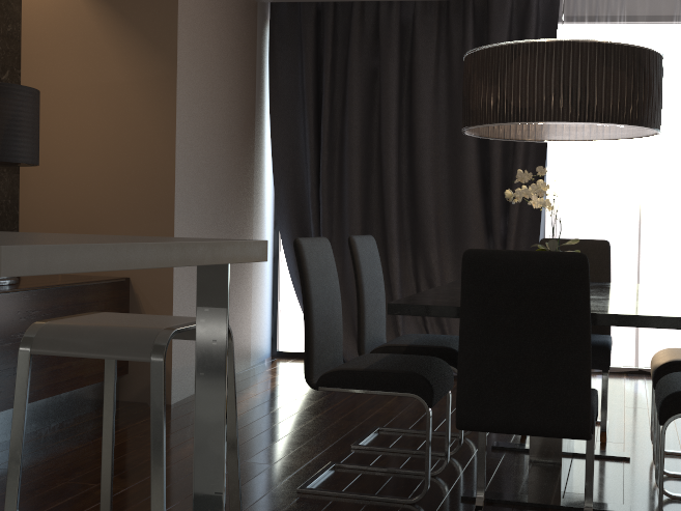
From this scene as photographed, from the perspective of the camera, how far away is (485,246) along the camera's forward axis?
20.7ft

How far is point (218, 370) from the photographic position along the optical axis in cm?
179

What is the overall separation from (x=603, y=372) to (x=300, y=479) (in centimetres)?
155

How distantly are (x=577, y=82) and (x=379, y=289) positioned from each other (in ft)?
4.98

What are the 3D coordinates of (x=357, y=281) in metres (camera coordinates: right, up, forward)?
(0.08, -0.12, 4.13)

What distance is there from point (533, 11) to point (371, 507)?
3937 mm

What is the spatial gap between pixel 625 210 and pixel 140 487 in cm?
399

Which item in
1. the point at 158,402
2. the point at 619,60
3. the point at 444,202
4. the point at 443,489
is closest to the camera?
the point at 158,402

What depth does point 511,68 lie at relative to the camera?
3362 mm

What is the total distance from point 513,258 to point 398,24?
13.0 ft

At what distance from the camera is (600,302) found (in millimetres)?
3298

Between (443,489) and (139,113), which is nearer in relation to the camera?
(443,489)

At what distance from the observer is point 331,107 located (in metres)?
6.42

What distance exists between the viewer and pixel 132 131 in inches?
200

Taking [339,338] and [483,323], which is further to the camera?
[339,338]

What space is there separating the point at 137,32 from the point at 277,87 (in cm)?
164

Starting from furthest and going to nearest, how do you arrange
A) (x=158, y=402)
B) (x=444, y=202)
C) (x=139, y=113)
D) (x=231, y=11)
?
(x=444, y=202)
(x=231, y=11)
(x=139, y=113)
(x=158, y=402)

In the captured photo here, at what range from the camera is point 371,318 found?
13.8ft

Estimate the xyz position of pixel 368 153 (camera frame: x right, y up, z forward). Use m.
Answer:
(0.20, 0.71, 6.40)

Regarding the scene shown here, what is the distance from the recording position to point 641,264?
6.19 meters

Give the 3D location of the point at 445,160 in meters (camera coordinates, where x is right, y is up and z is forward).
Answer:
(0.73, 0.67, 6.33)

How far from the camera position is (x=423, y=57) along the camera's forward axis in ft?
20.5

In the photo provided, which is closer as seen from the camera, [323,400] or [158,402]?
[158,402]
